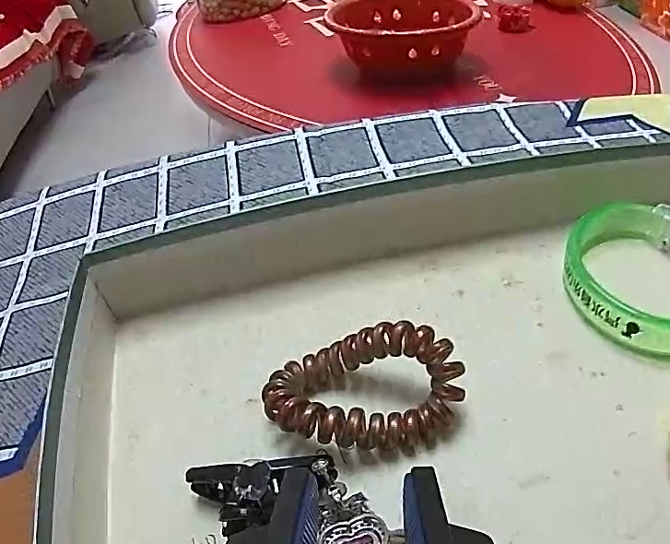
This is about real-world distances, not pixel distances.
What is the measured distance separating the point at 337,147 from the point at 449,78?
37.8cm

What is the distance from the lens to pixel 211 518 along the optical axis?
154 mm

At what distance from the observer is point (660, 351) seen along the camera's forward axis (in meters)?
0.172

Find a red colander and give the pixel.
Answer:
(407, 28)

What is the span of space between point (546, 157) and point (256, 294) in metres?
0.128

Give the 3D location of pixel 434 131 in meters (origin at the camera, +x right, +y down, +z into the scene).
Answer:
(0.054, -0.078, 0.305)

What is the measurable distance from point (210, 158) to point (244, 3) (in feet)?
2.341

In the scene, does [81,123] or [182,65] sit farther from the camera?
[81,123]

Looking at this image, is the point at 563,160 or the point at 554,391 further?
the point at 563,160

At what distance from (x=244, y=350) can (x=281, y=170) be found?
12.5 cm

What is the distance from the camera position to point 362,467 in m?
0.160

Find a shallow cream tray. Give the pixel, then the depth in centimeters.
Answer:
[403,189], 21.3 centimeters

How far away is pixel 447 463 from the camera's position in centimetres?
15.7

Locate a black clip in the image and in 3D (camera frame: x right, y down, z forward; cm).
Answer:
(232, 489), at (-2.8, 5.7, 14.2)

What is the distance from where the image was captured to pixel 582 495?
5.63 inches

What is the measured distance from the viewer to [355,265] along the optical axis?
0.224 meters

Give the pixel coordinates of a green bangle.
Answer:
[661,343]

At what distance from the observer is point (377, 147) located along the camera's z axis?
29.9 cm

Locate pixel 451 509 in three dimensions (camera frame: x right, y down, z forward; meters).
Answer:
(0.032, 0.066, 0.146)

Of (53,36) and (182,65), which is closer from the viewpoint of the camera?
(182,65)

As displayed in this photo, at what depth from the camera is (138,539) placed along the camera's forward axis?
15.2cm

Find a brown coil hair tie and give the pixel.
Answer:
(366,429)
